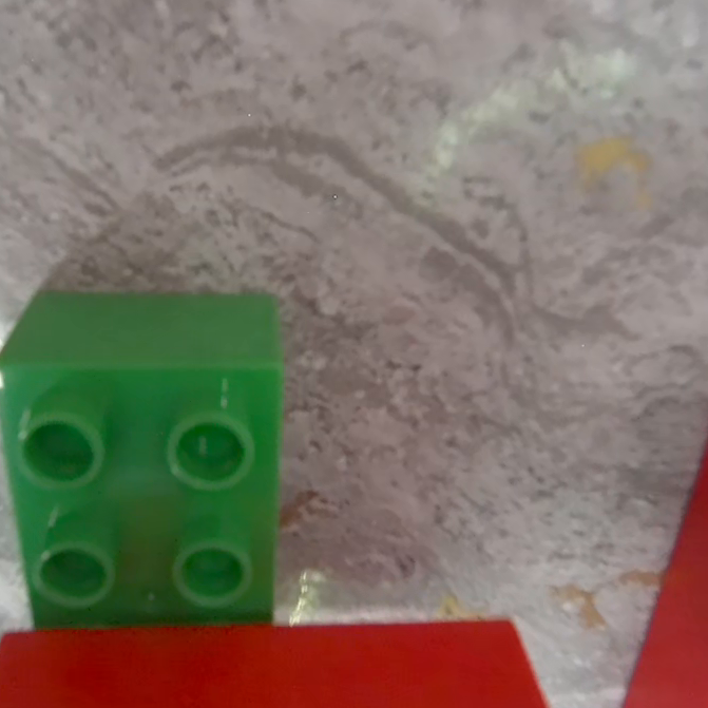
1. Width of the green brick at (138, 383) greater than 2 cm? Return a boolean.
True
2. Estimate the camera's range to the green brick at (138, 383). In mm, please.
78 mm
